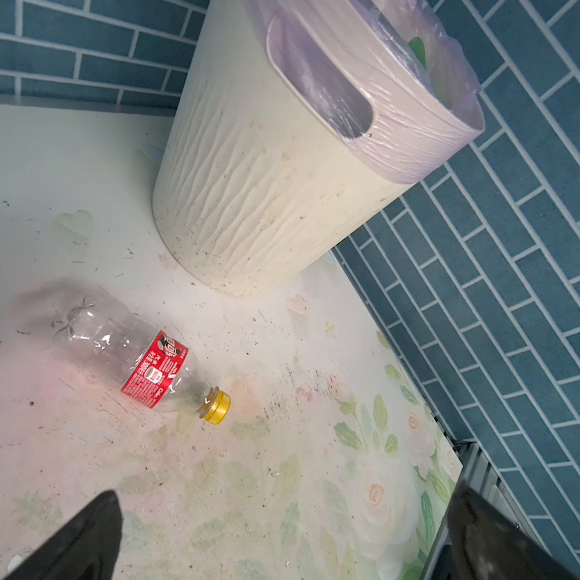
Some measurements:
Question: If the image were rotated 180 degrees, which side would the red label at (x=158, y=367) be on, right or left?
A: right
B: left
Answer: A

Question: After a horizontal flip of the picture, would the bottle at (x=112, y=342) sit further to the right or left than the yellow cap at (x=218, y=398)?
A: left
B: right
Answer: B

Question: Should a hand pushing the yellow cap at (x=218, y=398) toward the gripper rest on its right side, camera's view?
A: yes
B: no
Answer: B

